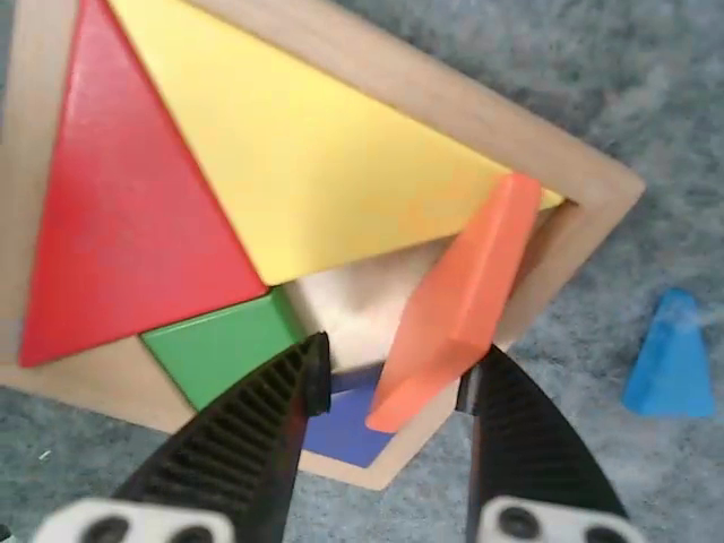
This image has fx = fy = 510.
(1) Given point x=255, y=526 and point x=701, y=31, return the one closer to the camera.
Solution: Point x=255, y=526
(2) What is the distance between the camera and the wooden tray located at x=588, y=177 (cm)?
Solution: 10.7 cm
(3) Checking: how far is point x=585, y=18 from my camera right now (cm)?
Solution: 9.9 cm
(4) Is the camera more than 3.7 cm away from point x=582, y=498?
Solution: Yes
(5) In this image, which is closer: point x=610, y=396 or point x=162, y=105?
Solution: Point x=162, y=105
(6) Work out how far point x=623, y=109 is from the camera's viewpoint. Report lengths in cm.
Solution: 10.8 cm
